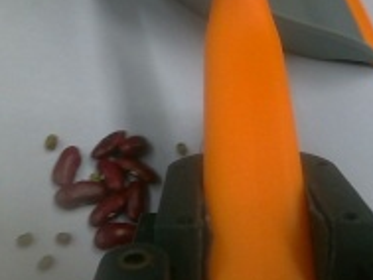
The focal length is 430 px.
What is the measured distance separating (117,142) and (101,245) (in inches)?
1.58

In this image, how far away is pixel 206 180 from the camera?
90 mm

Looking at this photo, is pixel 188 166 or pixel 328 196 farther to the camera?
pixel 188 166

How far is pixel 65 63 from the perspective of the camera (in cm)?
18.8

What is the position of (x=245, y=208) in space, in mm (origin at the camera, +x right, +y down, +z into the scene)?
(12, 13, 82)

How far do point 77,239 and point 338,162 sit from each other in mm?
114

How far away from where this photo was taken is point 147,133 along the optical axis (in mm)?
175

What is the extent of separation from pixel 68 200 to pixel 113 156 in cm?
2.3

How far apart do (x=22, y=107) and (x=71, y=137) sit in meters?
0.023

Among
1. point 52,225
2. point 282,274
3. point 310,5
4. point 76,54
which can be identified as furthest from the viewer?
point 310,5

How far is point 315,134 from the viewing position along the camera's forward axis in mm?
192

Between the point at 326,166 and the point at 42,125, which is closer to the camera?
the point at 326,166

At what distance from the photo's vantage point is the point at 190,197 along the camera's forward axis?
8.5cm

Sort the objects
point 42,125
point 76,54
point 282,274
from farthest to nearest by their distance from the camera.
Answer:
point 76,54
point 42,125
point 282,274

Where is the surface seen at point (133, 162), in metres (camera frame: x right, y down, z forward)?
(-0.020, 0.009, 0.163)

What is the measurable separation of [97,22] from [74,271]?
0.117 m

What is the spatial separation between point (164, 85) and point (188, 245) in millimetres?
125

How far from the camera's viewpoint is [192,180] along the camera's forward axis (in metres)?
0.093

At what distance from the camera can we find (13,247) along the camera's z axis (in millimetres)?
140

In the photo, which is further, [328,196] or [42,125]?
[42,125]

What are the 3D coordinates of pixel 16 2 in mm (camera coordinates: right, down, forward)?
(-77, -62, 202)

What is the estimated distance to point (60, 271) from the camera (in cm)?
13.9

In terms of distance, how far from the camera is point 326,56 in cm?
21.6
